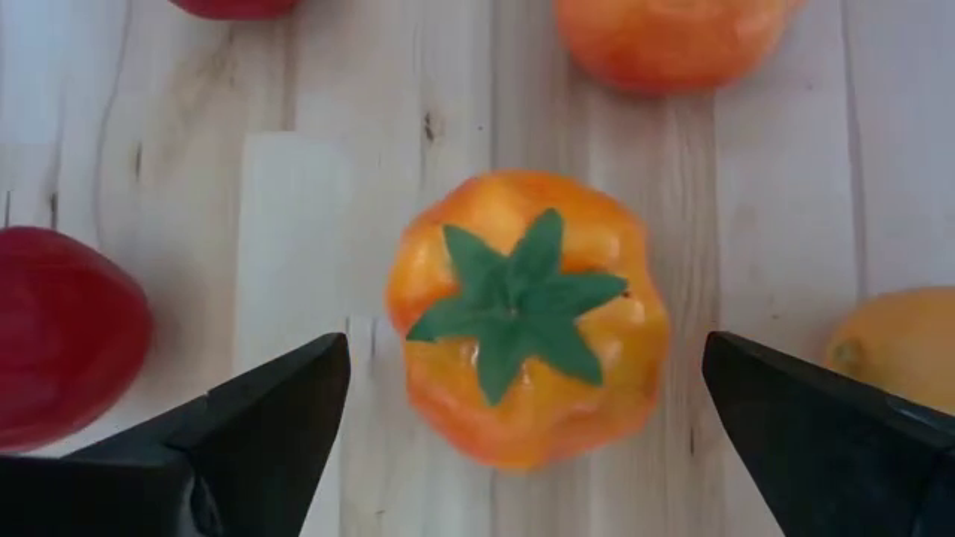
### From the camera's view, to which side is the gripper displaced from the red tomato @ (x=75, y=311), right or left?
right

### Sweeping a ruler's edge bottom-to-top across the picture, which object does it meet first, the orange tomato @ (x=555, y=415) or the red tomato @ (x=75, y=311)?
the orange tomato

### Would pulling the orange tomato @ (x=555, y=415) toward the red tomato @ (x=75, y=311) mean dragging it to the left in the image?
yes

